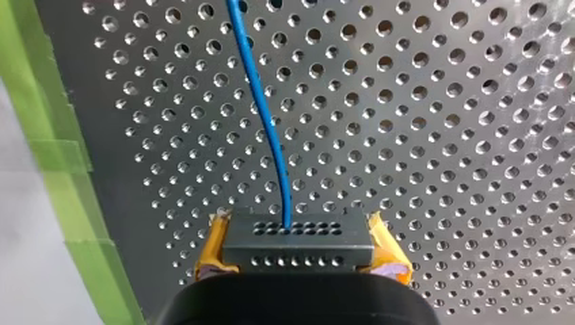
What's the distance from my viewpoint to point (194, 99)? roughly 26.4 centimeters
How much more depth does point (30, 306) have than point (434, 206)? roughly 10.6 centimeters
camera distance: point (444, 92) less than point (265, 199)? yes
is point (423, 50) further away than 45 centimeters from cam no
What distance is point (468, 148) from the camera at? roughly 26.4 centimeters
From point (444, 92), how far is point (468, 148)? roughly 4.3 centimeters
